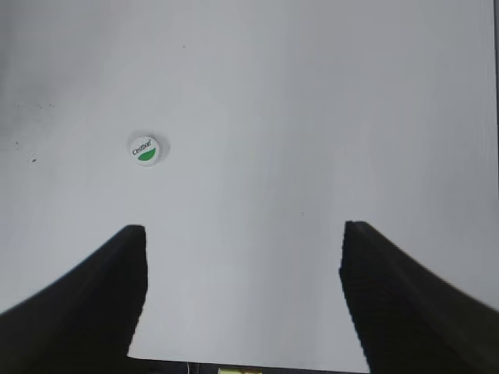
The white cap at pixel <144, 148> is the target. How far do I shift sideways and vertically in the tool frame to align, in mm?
It's 100 mm to the left and 66 mm down in the gripper's frame.

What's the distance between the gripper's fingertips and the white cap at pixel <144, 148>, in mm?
Distance is 295 mm.

